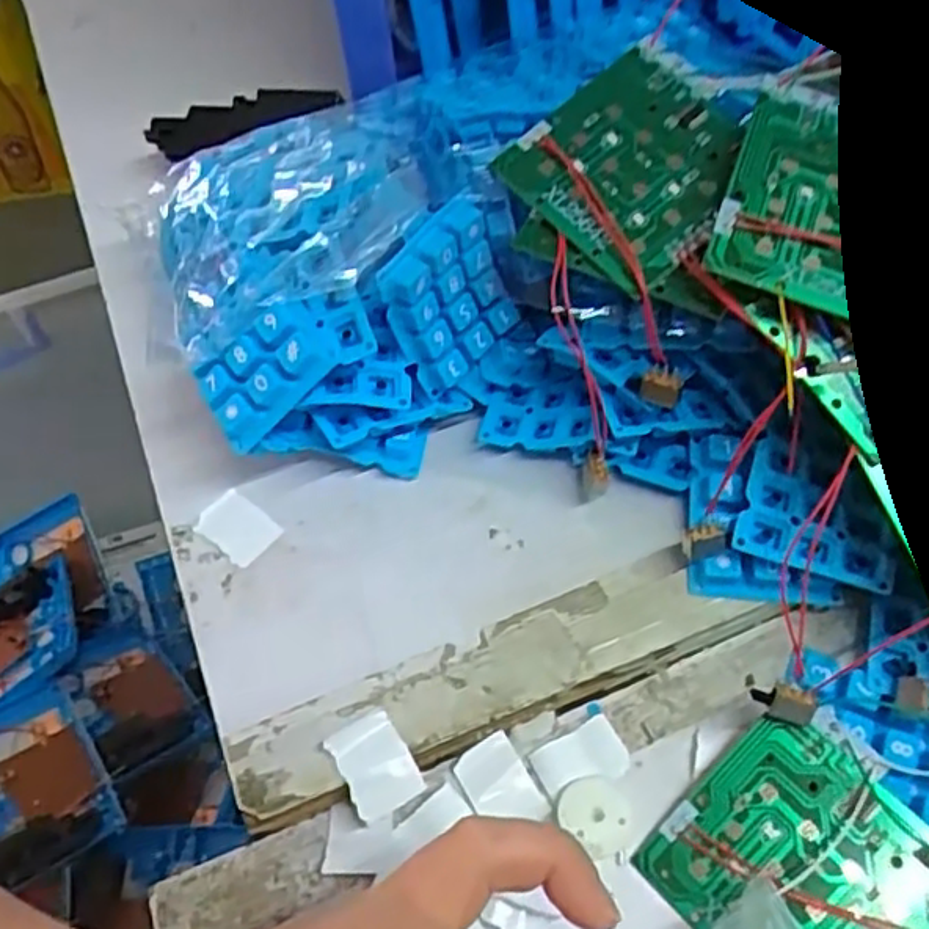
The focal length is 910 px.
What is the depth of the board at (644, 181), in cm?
30.4
